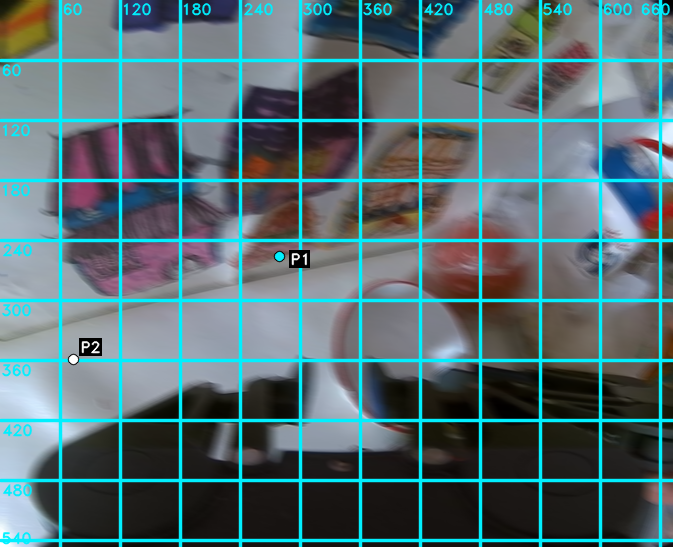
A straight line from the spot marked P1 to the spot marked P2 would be 5.5 inches long.
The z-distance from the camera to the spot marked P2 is 5.0 inches.
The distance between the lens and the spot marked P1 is 7.0 inches.
